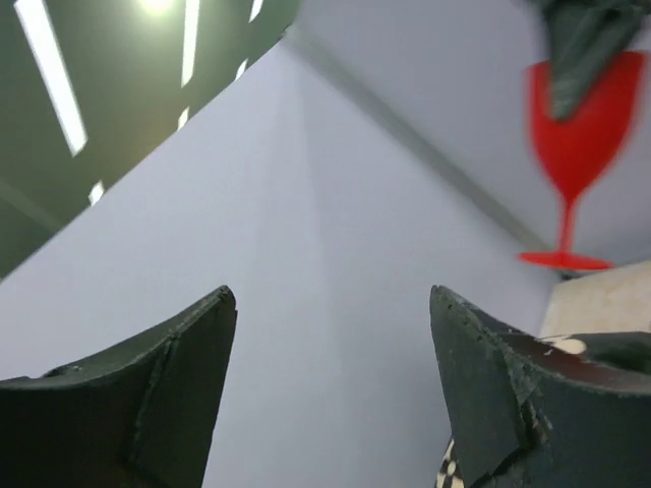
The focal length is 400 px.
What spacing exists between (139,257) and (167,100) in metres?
1.730

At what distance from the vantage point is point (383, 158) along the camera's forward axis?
3.187 ft

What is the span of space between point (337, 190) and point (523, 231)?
0.514 metres

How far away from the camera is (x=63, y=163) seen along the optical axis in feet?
6.959

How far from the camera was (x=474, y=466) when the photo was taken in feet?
0.332

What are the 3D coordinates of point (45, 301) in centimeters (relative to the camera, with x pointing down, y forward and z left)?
(8.8, 60.5, 43.9)

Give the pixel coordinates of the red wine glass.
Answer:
(575, 132)

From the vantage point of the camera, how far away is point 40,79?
1913 mm

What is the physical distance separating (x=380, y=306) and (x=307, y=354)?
19.2cm

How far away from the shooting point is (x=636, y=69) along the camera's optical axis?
0.919ft

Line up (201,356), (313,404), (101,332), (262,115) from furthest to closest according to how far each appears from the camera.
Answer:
(262,115) > (313,404) > (101,332) > (201,356)

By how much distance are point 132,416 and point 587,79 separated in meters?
0.337

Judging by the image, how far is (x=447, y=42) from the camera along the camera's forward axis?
76.4cm

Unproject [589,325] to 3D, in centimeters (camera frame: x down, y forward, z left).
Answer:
(17.0, 82.2, -54.1)

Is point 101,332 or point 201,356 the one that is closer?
point 201,356

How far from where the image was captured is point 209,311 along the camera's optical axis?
116 mm

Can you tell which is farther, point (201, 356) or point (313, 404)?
point (313, 404)

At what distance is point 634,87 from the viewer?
0.929 feet
